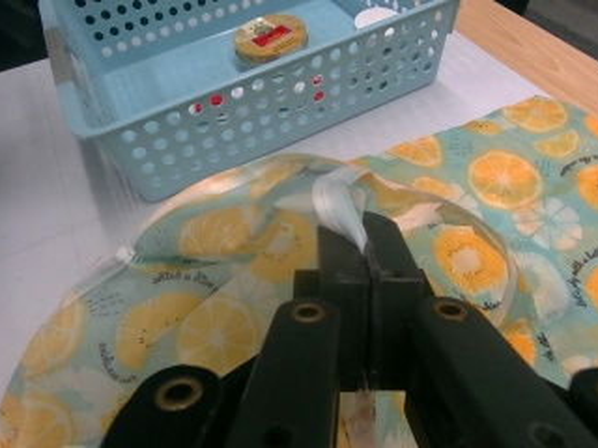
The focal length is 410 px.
> How much is the distance from point (402, 88) to the fruit-print bag at pixel (520, 215)? Measure in cm.
14 cm.
> What depth does the camera see point (402, 88) at? Measure in cm.
34 cm.
> Camera distance of point (94, 101)? Measure in cm.
31 cm.
> What's the camera depth reading for the fruit-print bag at pixel (520, 215)? Measure in cm.
27 cm.
> Need to know the nearer one: point (507, 357) or point (490, 305).
Point (507, 357).
> Point (56, 279) vs point (184, 62), which is nearer the lens?
Point (56, 279).
> distance camera point (105, 53)
Measure in cm.
40 cm.
> How much distance lies between point (184, 62) and point (56, 279), point to point? Measure in cm.
24 cm.
